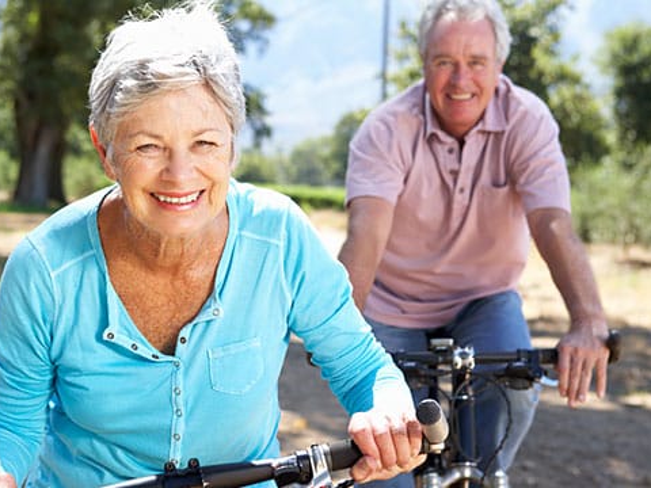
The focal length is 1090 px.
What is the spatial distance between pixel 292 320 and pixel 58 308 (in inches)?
19.6

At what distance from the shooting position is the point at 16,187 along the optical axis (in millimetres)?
31902

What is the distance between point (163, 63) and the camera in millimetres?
2061

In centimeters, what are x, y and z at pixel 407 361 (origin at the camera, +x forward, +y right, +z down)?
(289, 22, 31)

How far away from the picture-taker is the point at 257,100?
95.4 feet

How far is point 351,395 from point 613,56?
113ft

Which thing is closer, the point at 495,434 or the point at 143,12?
the point at 143,12

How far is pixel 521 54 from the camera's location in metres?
11.7

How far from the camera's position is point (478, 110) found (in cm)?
348

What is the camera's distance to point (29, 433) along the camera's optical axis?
2.22 m

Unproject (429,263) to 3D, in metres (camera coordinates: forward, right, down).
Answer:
(3.60, 0.34, 0.06)

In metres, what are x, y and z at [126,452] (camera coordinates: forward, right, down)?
(2.27, -0.41, 0.43)

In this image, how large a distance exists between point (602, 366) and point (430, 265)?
0.78 meters

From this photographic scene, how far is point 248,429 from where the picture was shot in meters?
2.31

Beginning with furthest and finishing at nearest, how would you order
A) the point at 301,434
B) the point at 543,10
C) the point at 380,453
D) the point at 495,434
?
the point at 543,10
the point at 301,434
the point at 495,434
the point at 380,453

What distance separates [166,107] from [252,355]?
22.1 inches

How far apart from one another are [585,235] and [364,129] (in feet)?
50.2

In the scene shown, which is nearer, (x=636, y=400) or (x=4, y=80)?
(x=636, y=400)

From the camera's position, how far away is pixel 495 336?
3.35 metres

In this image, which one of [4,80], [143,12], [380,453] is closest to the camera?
[380,453]

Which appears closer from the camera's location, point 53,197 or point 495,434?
point 495,434

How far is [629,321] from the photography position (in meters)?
11.5

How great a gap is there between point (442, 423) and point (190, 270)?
637 mm
